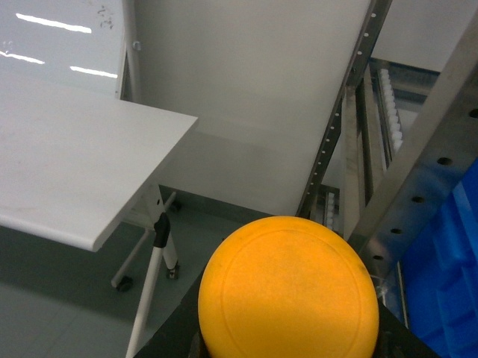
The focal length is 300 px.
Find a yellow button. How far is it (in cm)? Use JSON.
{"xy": [287, 291], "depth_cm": 6.7}
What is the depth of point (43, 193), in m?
0.546
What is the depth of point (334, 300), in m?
0.066
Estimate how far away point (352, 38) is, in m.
0.951
